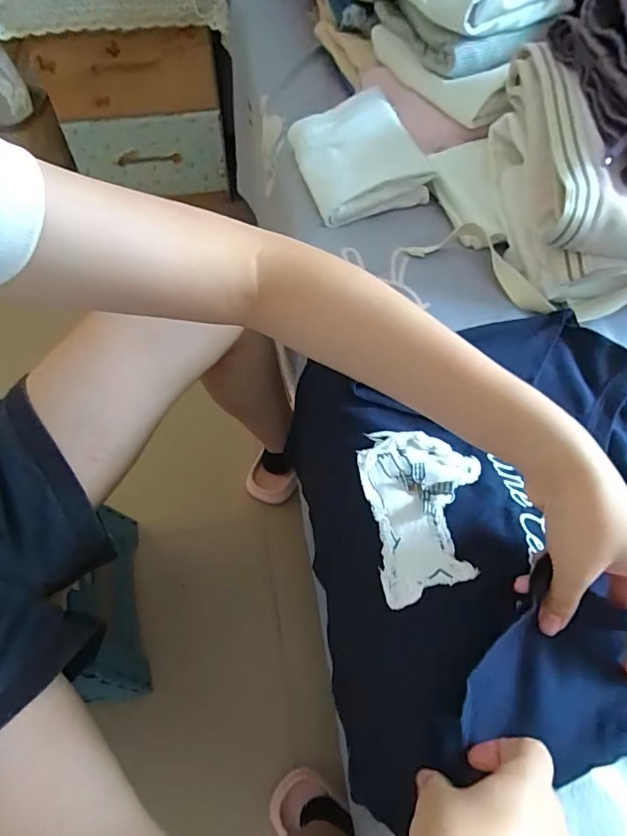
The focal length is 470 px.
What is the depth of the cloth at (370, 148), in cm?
51.7
